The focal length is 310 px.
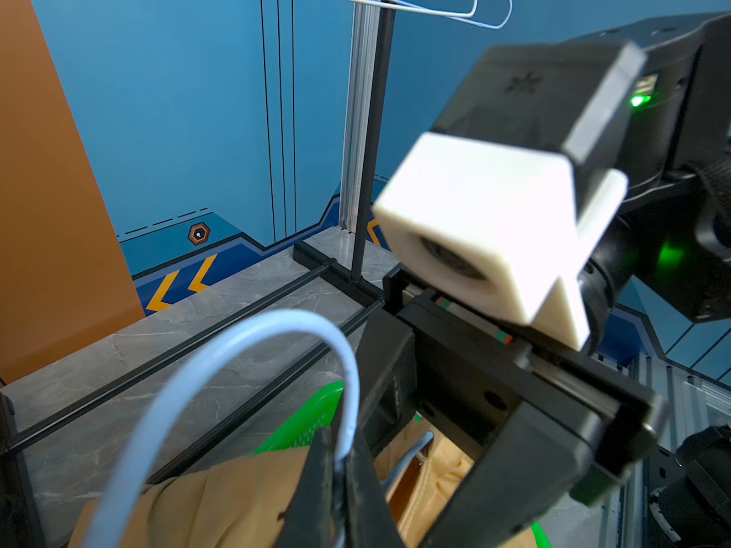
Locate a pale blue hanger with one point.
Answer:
(272, 327)

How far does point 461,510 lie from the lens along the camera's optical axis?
0.09 m

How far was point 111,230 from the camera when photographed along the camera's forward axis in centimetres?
46.1

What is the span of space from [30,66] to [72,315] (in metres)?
0.33

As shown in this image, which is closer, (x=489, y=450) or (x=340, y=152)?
(x=489, y=450)

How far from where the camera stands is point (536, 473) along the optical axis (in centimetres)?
9.1

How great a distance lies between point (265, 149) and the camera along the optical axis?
0.64 meters

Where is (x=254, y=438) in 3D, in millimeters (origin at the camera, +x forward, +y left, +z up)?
(412, 153, -211)

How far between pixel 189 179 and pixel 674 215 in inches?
24.23

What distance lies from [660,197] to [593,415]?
9.9 cm

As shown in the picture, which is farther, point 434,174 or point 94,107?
point 94,107

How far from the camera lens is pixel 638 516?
0.41 m

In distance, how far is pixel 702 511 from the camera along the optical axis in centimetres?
36.9

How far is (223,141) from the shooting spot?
22.00 inches

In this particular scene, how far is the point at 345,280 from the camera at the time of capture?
0.67m

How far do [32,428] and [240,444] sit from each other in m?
0.25

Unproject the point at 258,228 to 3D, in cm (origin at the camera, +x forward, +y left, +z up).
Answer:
(71.3, 25.9, 10.3)

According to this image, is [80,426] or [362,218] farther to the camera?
[362,218]
